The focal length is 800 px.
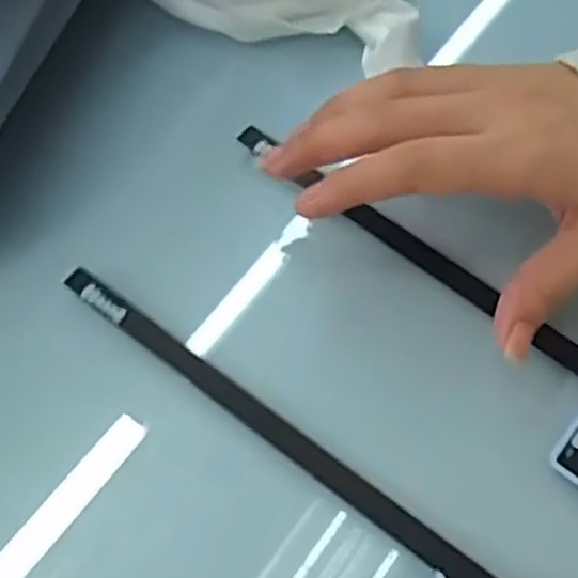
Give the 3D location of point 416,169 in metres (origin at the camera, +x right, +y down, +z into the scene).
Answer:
(0.045, -0.042, 0.276)

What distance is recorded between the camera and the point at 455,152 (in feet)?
0.896

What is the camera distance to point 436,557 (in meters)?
0.273

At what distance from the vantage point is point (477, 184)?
275mm

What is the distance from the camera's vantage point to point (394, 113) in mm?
286

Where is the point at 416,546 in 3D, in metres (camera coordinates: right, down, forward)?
(0.044, 0.089, 0.275)

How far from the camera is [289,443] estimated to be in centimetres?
29.7

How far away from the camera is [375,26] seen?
366 mm

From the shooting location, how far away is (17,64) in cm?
36.5

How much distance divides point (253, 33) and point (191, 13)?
0.035 meters

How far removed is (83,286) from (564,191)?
0.635ft

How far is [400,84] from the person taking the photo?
0.971ft

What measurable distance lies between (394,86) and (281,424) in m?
0.134

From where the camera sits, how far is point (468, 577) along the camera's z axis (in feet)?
0.884

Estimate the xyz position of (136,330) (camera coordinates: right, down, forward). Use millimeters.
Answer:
(-60, 16, 326)
